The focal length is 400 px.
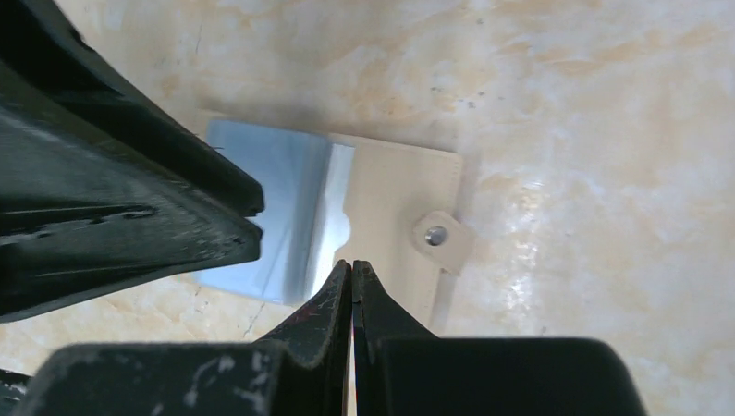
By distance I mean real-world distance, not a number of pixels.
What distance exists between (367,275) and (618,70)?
17.3 centimetres

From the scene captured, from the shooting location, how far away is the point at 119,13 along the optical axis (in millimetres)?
242

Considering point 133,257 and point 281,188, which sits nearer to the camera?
point 133,257

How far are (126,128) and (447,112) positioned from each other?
0.151 meters

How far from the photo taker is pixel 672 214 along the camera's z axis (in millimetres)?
201

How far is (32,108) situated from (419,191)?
0.551 ft

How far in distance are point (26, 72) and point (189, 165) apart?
5.3 cm

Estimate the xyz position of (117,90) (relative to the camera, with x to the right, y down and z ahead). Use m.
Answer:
(-0.081, -0.038, 0.129)

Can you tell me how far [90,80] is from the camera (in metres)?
0.125

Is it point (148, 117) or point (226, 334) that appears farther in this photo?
point (226, 334)

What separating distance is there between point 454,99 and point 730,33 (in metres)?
0.132

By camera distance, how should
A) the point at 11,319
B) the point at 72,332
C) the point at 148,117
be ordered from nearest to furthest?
1. the point at 11,319
2. the point at 148,117
3. the point at 72,332

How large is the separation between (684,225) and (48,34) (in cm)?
27.5

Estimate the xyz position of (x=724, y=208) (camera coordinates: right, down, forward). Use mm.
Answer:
(177, 0, 197)

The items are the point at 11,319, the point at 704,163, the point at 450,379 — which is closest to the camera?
the point at 450,379

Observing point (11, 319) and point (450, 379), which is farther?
point (11, 319)

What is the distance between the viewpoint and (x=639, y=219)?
20.4 centimetres

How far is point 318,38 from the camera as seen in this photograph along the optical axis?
0.223 meters

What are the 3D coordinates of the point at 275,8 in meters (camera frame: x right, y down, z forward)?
(-0.052, -0.113, 0.226)

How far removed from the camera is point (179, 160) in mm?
142

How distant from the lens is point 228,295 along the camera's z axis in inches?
9.63

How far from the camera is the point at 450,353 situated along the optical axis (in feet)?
0.108

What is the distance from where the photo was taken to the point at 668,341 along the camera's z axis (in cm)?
20.6
